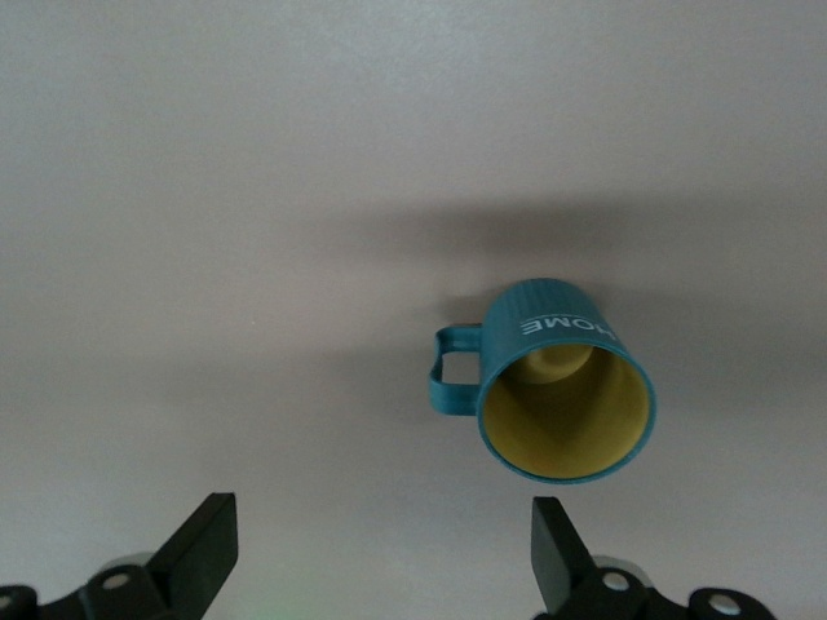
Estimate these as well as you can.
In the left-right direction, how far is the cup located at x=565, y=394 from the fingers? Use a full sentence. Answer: The side-to-side move that centers the gripper on the cup located at x=565, y=394 is 104 millimeters to the right.
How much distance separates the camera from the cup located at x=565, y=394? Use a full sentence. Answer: In camera coordinates, the cup located at x=565, y=394 has a depth of 317 millimeters.
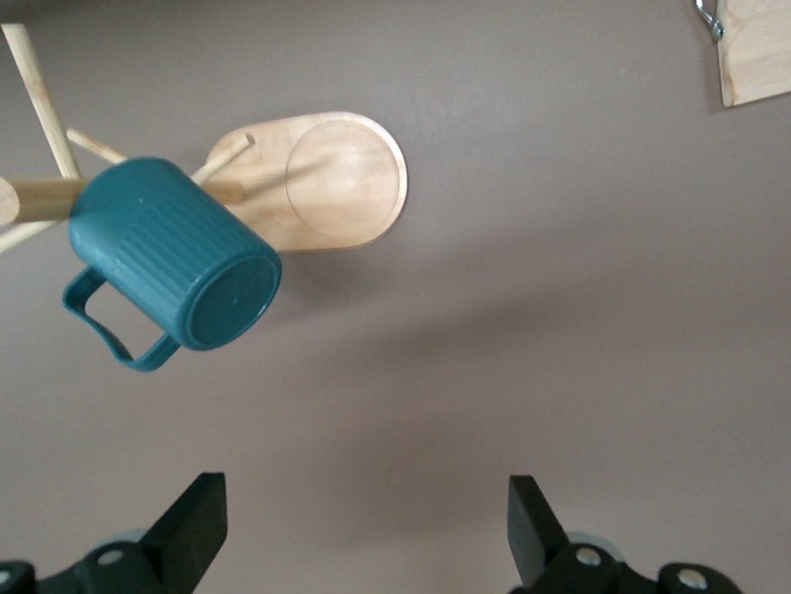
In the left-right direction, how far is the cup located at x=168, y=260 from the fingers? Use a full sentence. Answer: The side-to-side move that centers the gripper on the cup located at x=168, y=260 is 115 millimeters to the left.
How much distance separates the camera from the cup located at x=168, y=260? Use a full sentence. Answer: In camera coordinates, the cup located at x=168, y=260 has a depth of 259 millimeters.
